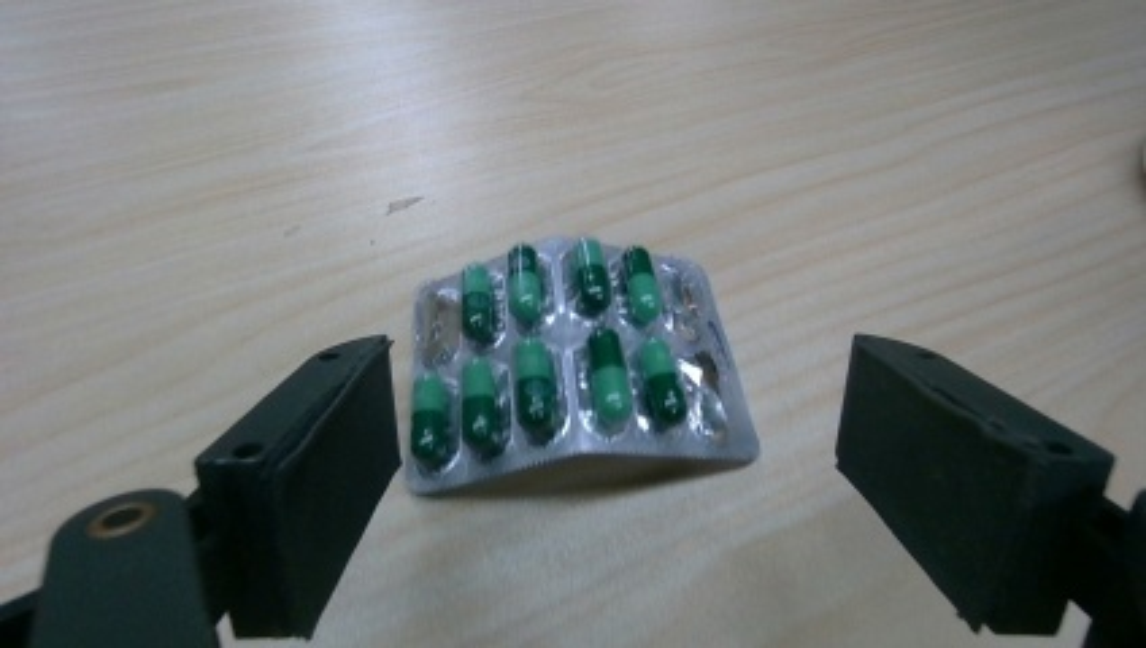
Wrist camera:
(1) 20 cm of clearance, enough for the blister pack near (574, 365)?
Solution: Yes
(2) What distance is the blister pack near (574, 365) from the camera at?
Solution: 12.5 cm
